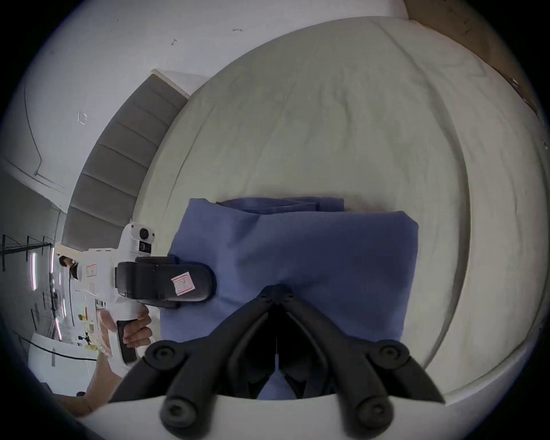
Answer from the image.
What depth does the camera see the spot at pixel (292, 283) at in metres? 0.114
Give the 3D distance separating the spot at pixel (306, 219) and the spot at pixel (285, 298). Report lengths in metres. 0.059
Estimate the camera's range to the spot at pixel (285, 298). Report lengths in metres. 0.085
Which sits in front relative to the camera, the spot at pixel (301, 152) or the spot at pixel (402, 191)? spot at pixel (402, 191)
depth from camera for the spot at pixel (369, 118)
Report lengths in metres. 0.140
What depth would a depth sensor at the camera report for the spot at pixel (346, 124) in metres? 0.153
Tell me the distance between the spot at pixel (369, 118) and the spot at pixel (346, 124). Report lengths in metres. 0.029
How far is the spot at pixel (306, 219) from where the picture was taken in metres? 0.120
